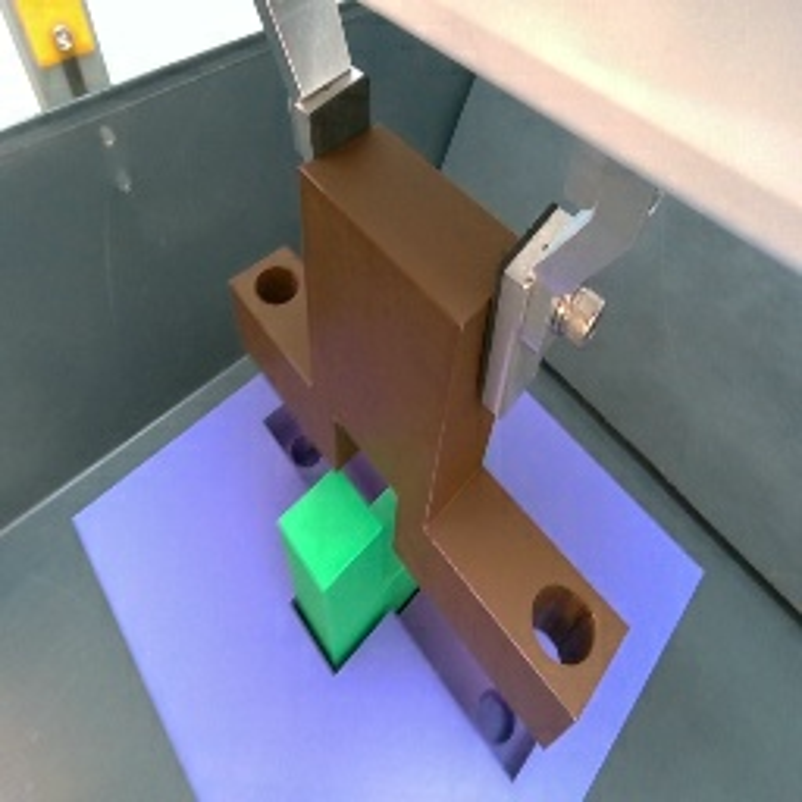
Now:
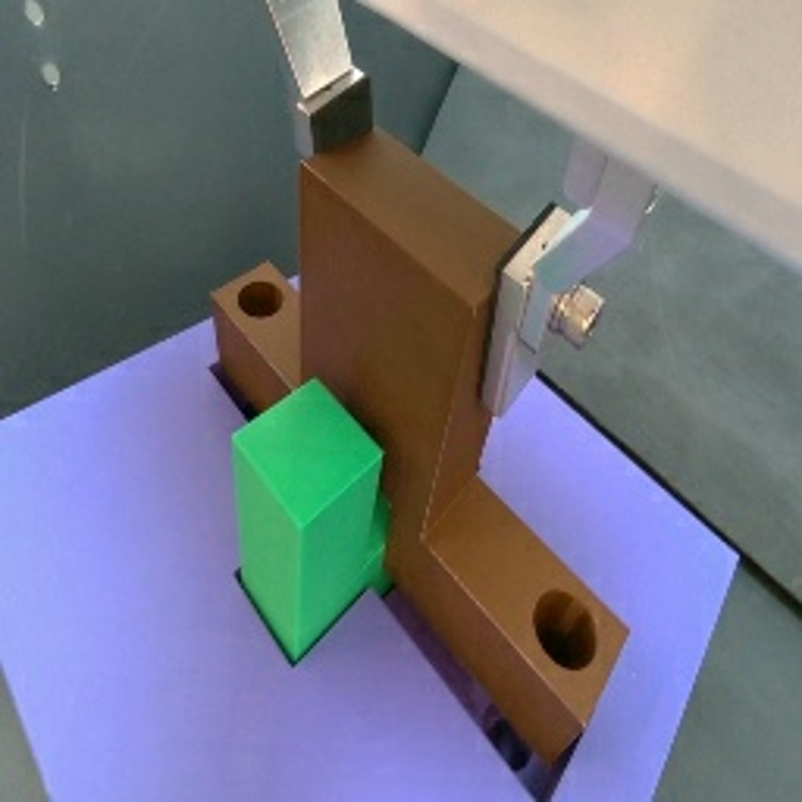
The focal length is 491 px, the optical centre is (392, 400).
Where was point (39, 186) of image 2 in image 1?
[120, 271]
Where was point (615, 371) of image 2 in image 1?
[623, 374]
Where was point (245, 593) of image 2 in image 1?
[298, 614]
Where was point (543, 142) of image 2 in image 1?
[561, 146]
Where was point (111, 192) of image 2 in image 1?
[174, 260]
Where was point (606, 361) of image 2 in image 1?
[614, 364]
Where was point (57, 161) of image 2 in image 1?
[133, 248]
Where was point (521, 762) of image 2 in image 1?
[506, 733]
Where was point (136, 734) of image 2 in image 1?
[230, 723]
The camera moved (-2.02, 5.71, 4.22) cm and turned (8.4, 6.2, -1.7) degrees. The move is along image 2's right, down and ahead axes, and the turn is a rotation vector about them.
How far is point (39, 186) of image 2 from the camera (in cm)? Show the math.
Same point in image 1: (120, 271)
Lens distortion: small, but non-square pixels can throw off triangulation
Depth ≈ 23.6 cm
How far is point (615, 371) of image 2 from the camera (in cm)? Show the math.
Same point in image 1: (623, 374)
Lens distortion: small
Without the rotation = (623, 374) rotated by (-8.4, -6.2, 1.7) degrees = (561, 452)
Parallax in y = 452 − 371 = 81 px
Pixels from centre = 452 − 400 = 52 px
Depth = (focal length × move down − pixels from centre × move ahead) ÷ parallax = (491 × 5.71 − 52 × 4.22) ÷ 81 = (2803.61 − 219.44) ÷ 81 = 2584.17 ÷ 81 = 31.9 cm
